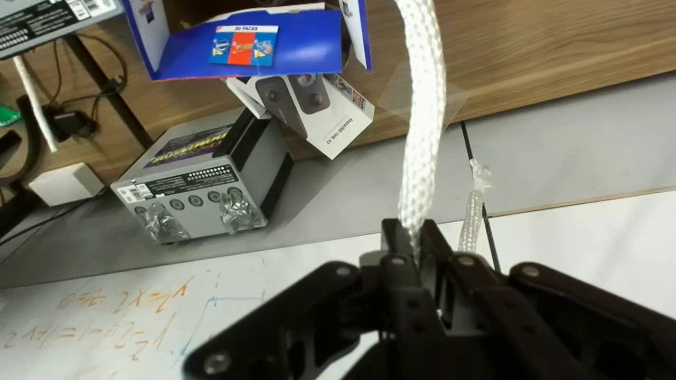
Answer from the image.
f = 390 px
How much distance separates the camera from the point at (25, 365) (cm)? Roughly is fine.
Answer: Around 60 cm.
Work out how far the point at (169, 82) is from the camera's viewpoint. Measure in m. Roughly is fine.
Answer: Around 0.73 m.
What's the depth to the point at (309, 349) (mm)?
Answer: Around 105 mm.
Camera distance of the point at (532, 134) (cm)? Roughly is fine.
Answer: Around 63 cm.
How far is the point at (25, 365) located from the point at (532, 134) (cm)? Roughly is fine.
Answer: Around 88 cm.
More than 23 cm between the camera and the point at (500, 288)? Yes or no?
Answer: No.
